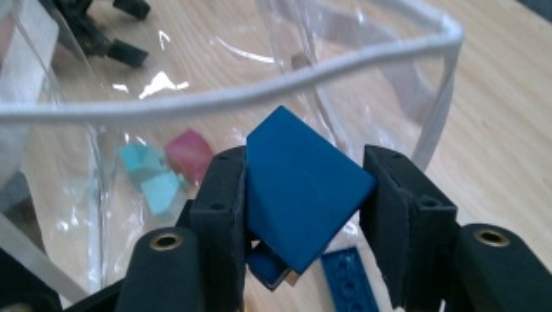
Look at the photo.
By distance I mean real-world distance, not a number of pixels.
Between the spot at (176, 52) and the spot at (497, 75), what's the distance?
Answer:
0.364 meters.
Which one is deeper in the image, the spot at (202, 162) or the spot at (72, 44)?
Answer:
The spot at (72, 44).
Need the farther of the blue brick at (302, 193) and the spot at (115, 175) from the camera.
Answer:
The spot at (115, 175).
